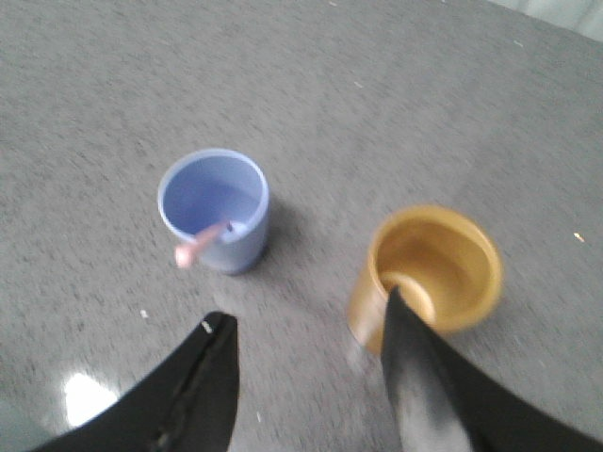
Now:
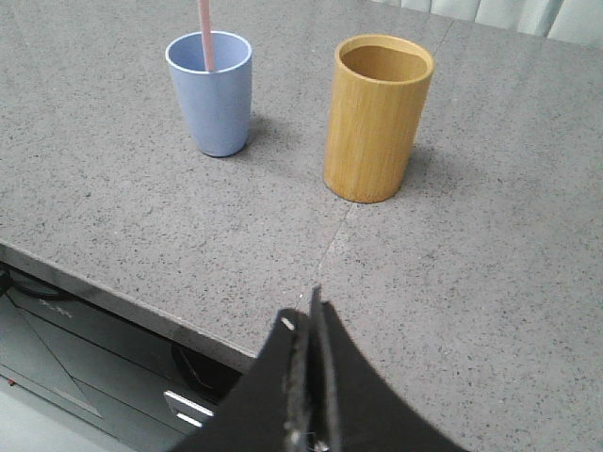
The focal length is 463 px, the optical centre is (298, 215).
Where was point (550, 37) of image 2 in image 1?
out of view
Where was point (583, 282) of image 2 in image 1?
out of view
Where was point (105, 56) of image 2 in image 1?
[103, 84]
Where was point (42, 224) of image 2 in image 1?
[32, 368]
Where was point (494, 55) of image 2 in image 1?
[586, 102]
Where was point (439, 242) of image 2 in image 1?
hidden
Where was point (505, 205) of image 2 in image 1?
[557, 378]
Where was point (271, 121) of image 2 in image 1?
[294, 211]
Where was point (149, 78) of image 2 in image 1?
[153, 126]
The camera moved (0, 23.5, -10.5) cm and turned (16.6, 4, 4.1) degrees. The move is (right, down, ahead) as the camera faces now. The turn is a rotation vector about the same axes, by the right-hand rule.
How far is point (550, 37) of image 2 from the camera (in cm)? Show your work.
Same point in image 1: out of view, so can't triangulate
Estimated depth: about 69.9 cm
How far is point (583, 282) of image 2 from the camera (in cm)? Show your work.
Same point in image 1: out of view, so can't triangulate
Estimated depth: about 39.2 cm
